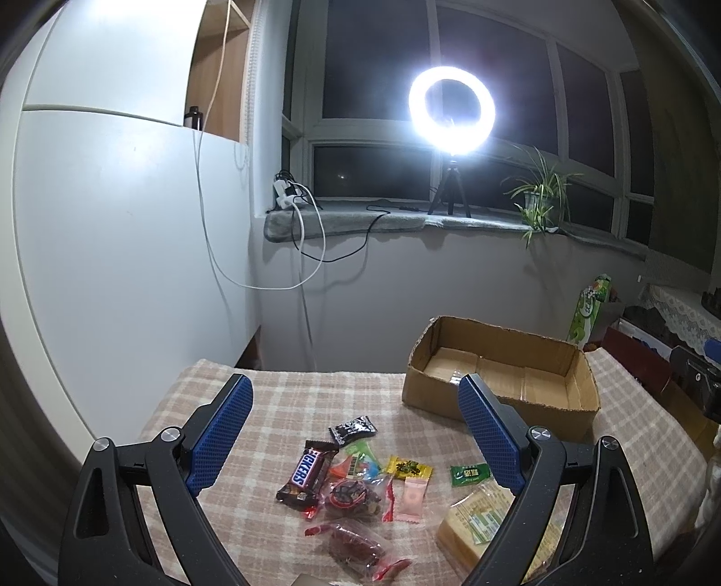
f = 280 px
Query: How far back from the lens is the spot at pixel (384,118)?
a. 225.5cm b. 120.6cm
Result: b.
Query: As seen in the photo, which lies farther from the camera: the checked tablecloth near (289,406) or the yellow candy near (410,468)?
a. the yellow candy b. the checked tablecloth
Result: b.
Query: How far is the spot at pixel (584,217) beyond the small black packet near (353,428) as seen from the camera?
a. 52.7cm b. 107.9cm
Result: b.
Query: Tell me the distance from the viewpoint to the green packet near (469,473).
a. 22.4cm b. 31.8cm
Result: a.
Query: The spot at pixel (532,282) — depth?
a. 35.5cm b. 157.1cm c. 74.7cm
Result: c.
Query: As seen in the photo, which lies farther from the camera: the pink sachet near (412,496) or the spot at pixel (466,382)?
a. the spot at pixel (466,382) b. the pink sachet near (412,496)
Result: b.
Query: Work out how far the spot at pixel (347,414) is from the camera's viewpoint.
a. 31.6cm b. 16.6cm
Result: a.
